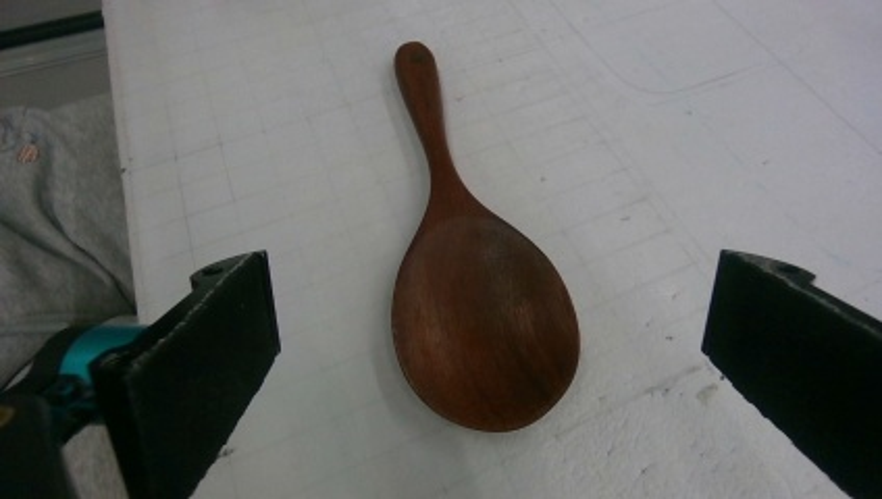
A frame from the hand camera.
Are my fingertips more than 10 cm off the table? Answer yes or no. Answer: No.
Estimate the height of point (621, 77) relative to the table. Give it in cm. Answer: 0 cm.
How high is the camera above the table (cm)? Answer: 19 cm.
